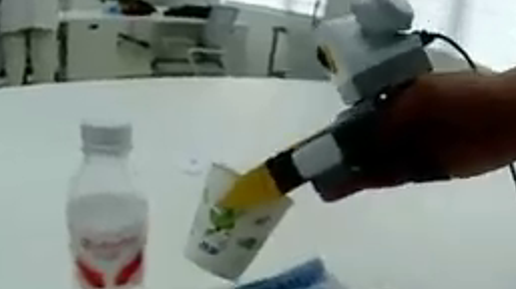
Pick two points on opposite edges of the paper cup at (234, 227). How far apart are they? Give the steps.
Real size ≈ 5.8 cm
Opposite edges: (199, 209), (263, 242)
Size in pixels = √((263 − 199)² + (242 − 209)²) = 72 px
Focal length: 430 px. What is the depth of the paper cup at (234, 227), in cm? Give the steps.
Depth = focal length × real size / size in pixels = 430 × 5.8 / 72 = 34.6 cm
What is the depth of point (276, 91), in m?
1.187
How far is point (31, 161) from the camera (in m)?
0.601
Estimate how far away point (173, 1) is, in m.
5.631
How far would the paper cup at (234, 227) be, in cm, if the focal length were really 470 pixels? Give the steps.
Depth = focal length × real size / size in pixels = 470 × 5.8 / 72 = 37.9 cm
